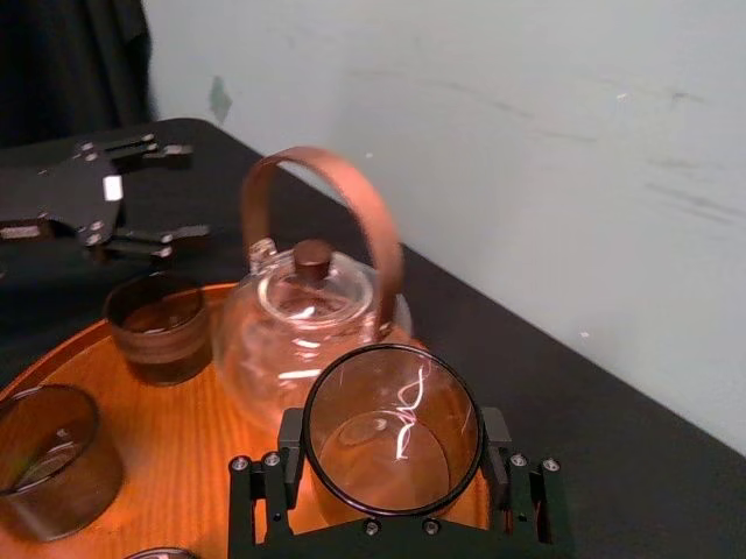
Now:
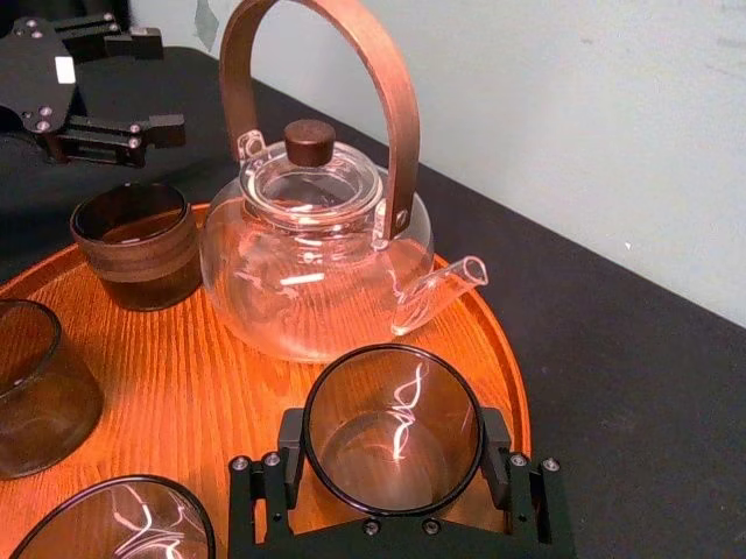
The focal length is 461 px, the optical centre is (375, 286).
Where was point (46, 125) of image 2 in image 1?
[96, 238]
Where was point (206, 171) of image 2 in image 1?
[216, 248]
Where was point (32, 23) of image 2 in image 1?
[86, 147]
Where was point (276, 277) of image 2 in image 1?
[279, 371]
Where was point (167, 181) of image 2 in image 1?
[180, 256]
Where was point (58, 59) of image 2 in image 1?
[108, 179]
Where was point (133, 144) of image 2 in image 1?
[164, 253]
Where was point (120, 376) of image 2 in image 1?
[139, 447]
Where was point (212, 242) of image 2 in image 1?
[226, 334]
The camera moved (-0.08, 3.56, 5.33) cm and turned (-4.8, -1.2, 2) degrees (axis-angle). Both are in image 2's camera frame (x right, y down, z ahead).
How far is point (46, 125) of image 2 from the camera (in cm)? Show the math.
In image 1: (96, 238)
Lens distortion: small
With the camera's turn undone = (96, 238) rotated by (4.8, 1.2, -2) degrees = (104, 209)
Shift in y = 209 - 125 = 84 px
Pixels from centre = 209 - 286 = -77 px
Depth = (focal length · move down - pixels from centre · move ahead) / shift = (461 · 3.56 - (-77) · 5.33) / 84 = (1641.16 - (-410.41)) / 84 = 2051.57 / 84 = 24.4 cm
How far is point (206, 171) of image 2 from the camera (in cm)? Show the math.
In image 1: (216, 248)
Lens distortion: small
With the camera's turn undone = (216, 248) rotated by (4.8, 1.2, -2) degrees = (223, 215)
Shift in y = 215 - 171 = 44 px
Pixels from centre = 215 - 286 = -71 px
Depth = (focal length · move down - pixels from centre · move ahead) / shift = (461 · 3.56 - (-71) · 5.33) / 44 = (1641.16 - (-378.43)) / 44 = 2019.59 / 44 = 45.9 cm
